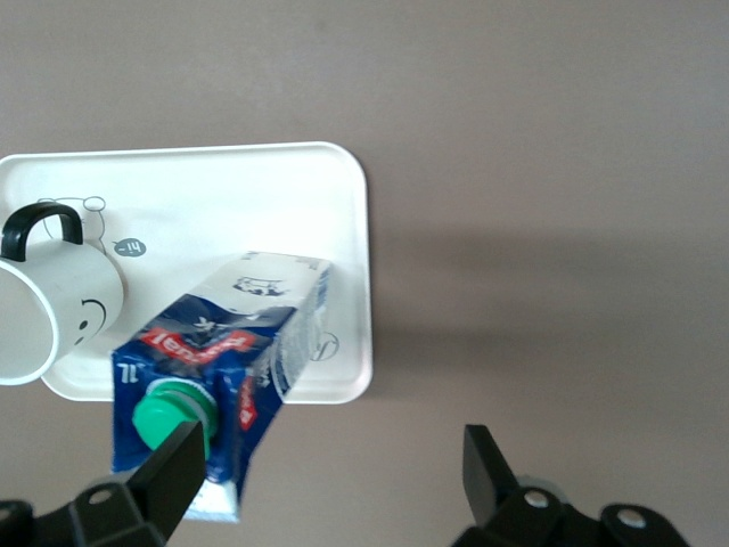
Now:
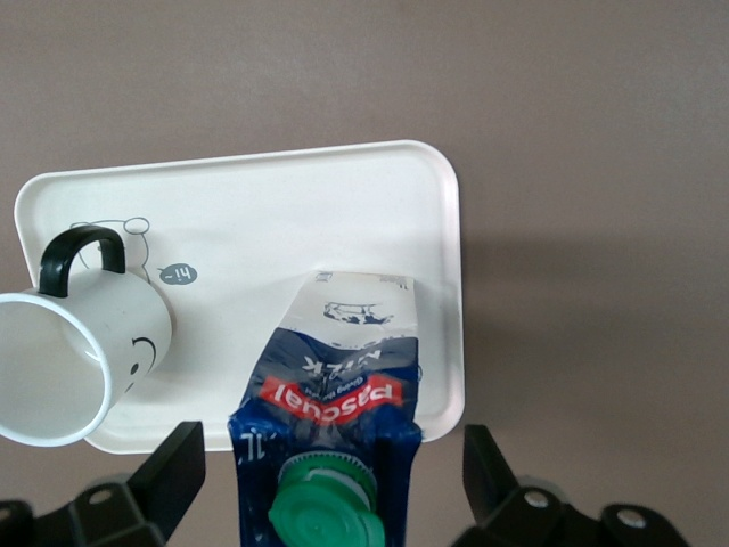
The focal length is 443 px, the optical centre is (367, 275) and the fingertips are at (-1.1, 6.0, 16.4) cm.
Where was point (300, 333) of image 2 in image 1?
[203, 299]
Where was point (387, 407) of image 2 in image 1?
[231, 351]
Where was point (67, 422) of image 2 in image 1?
[24, 366]
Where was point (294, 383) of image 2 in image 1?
[177, 333]
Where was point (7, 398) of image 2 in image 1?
out of view
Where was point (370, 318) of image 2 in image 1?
[272, 291]
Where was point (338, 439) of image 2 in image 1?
[193, 372]
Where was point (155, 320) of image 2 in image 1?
[105, 286]
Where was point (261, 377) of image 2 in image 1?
[149, 327]
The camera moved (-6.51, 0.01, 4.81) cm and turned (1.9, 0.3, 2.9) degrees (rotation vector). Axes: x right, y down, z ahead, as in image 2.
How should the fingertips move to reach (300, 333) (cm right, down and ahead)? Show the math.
Match in image 1: (203, 299)
Lens distortion: small
Without the rotation = (203, 299) rotated by (-1.9, -0.3, -2.9) degrees = (202, 322)
Parallax in x = 202 - 300 = -98 px
Pixels from centre = 202 - 367 = -165 px
Depth = (focal length * move right - pixels from centre * move ahead) / parallax = (443 * (-6.51) - (-165) * 4.81) / (-98) = (-2883.93 - (-793.65)) / (-98) = -2090.28 / (-98) = 21.3 cm
Right of the camera = (x - centre x) * depth / focal length = (300 - 367) * 21.3 / 443 = -3.2 cm
Down from the camera = (y - centre y) * depth / focal length = (333 - 275) * 21.3 / 443 = 2.8 cm
From the fingertips = (right, down, depth) - fingertips = (-3.2, 2.8, 21.3) - (-1.1, 6.0, 16.4) = (-2.1, -3.2, 4.9) cm
Would the fingertips close on that exact spot? no
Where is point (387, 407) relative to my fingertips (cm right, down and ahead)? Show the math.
Match in image 1: (231, 351)
Lens distortion: small
Without the rotation = (231, 351) rotated by (-1.9, -0.3, -2.9) degrees = (232, 373)
Parallax in x = 232 - 387 = -155 px
Pixels from centre = 232 - 367 = -135 px
Depth = (focal length * move right - pixels from centre * move ahead) / parallax = (443 * (-6.51) - (-135) * 4.81) / (-155) = (-2883.93 - (-649.35)) / (-155) = -2234.58 / (-155) = 14.4 cm
Right of the camera = (x - centre x) * depth / focal length = (387 - 367) * 14.4 / 443 = 0.7 cm
Down from the camera = (y - centre y) * depth / focal length = (407 - 275) * 14.4 / 443 = 4.3 cm
From the fingertips = (right, down, depth) - fingertips = (0.7, 4.3, 14.4) - (-1.1, 6.0, 16.4) = (1.8, -1.7, -2.0) cm
Would the fingertips close on that exact spot? no
